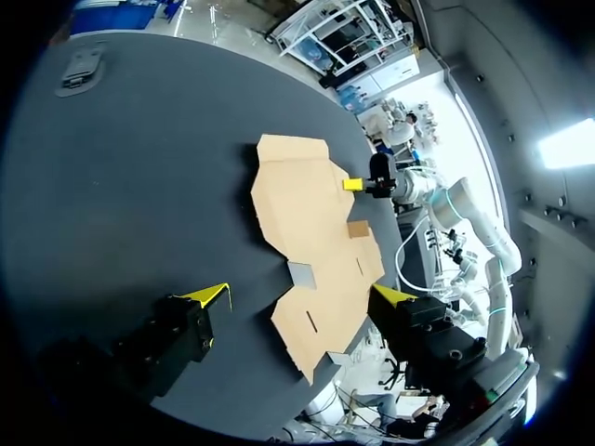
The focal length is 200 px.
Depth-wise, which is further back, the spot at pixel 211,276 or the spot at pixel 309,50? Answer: The spot at pixel 309,50
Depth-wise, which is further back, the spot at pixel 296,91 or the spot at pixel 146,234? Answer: The spot at pixel 296,91
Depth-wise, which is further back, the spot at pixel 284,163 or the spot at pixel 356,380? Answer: The spot at pixel 356,380
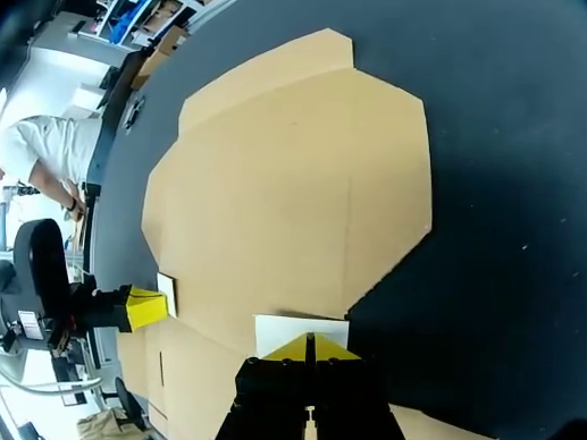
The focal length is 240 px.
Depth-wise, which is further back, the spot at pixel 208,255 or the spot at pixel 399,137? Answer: The spot at pixel 208,255
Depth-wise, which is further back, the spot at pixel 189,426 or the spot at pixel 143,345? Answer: The spot at pixel 143,345
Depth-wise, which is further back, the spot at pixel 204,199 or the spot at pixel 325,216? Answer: The spot at pixel 204,199
